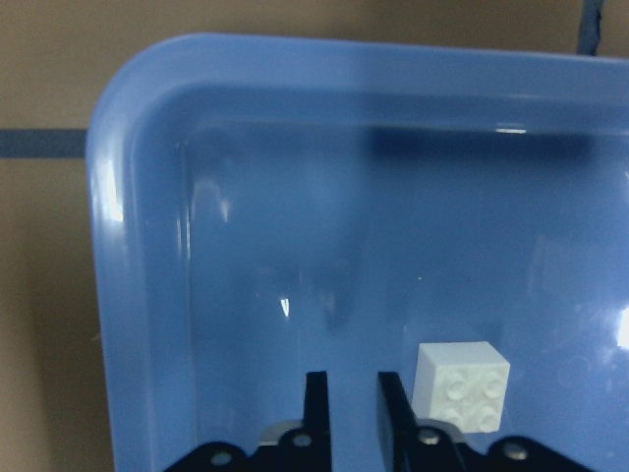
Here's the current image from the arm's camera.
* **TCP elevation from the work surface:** 3.5cm
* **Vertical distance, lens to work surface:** 17.2cm
